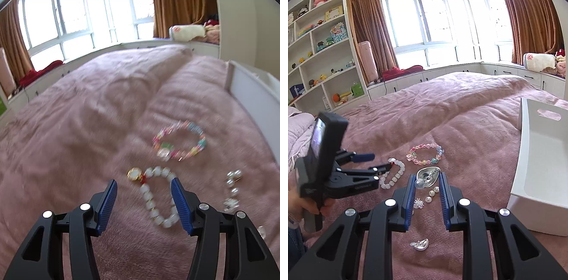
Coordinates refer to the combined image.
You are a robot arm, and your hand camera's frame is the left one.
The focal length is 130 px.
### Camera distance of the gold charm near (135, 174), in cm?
It's roughly 16.8 cm from the lens.

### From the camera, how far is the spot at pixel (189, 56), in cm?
It's about 55.8 cm away.

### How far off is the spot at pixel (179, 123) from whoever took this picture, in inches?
The depth is 8.7 in.

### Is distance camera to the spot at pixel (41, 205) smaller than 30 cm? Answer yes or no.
Yes.

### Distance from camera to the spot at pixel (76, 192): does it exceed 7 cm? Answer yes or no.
Yes.

